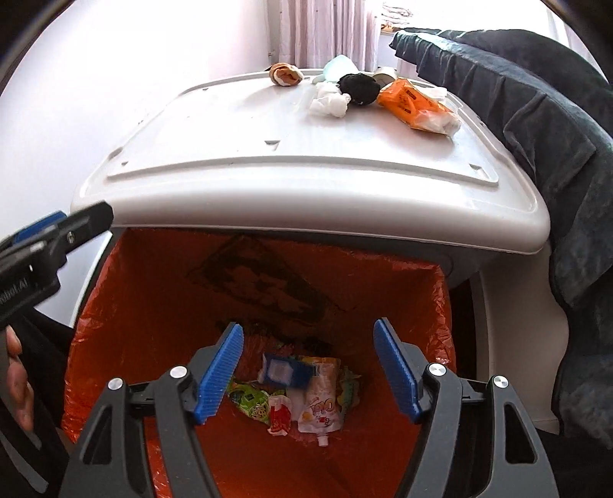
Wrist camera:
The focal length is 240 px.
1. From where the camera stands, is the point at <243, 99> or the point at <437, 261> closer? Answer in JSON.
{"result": "point at <437, 261>"}
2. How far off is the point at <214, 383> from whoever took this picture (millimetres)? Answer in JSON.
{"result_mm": 75}
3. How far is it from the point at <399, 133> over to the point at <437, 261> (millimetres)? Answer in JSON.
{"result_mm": 153}
